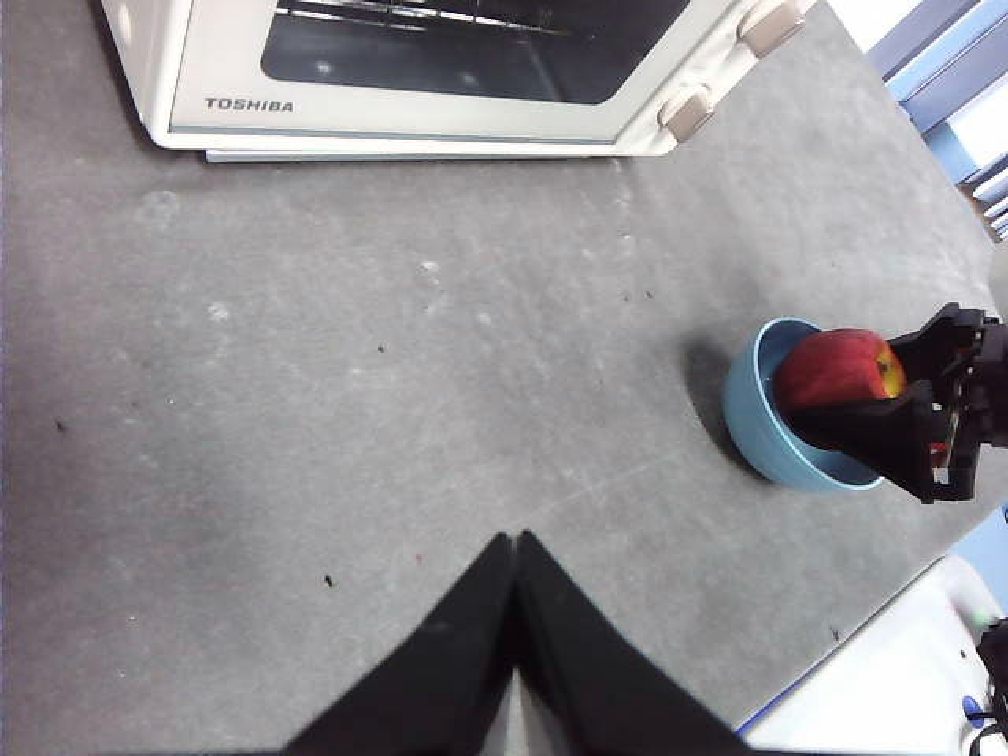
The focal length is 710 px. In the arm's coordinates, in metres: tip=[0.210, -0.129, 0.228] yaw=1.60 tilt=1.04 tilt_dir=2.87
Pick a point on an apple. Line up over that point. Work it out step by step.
Apple: at (833, 367)
Spot straight below the gripper: (277, 740)
Offset right in the image ≈ 0.279 m
Offset up in the image ≈ 0.212 m
Image right, in the arm's axes = (cos(yaw), sin(yaw)) = (cos(1.60), sin(1.60)) = (-0.029, 1.000)
Image up, in the arm's axes = (-sin(yaw), cos(yaw)) = (-1.000, -0.029)
Move = offset right × image right + offset up × image up = 0.279 × (-0.029, 1.000) + 0.212 × (-1.000, -0.029) = (-0.220, 0.273) m
Target = tip + move = (0.210, -0.129) + (-0.220, 0.273) = (-0.010, 0.144) m
Length of the move = √((-0.220)² + 0.273²) = 0.351 m
Lined up to begin with (within 0.02 m)? 0.351 ≥ 0.02, so no
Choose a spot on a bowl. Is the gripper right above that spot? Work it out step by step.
Bowl: at (764, 427)
Spot straight below the gripper: (277, 740)
Offset right in the image ≈ 0.242 m
Offset up in the image ≈ 0.176 m
Image right, in the arm's axes = (cos(yaw), sin(yaw)) = (cos(1.60), sin(1.60)) = (-0.029, 1.000)
Image up, in the arm's axes = (-sin(yaw), cos(yaw)) = (-1.000, -0.029)
Move = offset right × image right + offset up × image up = 0.242 × (-0.029, 1.000) + 0.176 × (-1.000, -0.029) = (-0.183, 0.237) m
Target = tip + move = (0.210, -0.129) + (-0.183, 0.237) = (0.027, 0.108) m
Length of the move = √((-0.183)² + 0.237²) = 0.299 m
Lined up (within 0.02 m)? 0.299 ≥ 0.02, so no
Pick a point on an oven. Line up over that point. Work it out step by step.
Oven: at (424, 81)
Spot straight below the gripper: (277, 740)
Offset right in the image ≈ 0.000 m
Offset up in the image ≈ 0.294 m
Image right, in the arm's axes = (cos(yaw), sin(yaw)) = (cos(1.60), sin(1.60)) = (-0.029, 1.000)
Image up, in the arm's axes = (-sin(yaw), cos(yaw)) = (-1.000, -0.029)
Move = offset right × image right + offset up × image up = 0.000 × (-0.029, 1.000) + 0.294 × (-1.000, -0.029) = (-0.294, -0.009) m
Target = tip + move = (0.210, -0.129) + (-0.294, -0.009) = (-0.084, -0.138) m
Length of the move = √((-0.294)² + (-0.009)²) = 0.294 m
Lined up to begin with (within 0.02 m)? 0.294 ≥ 0.02, so no
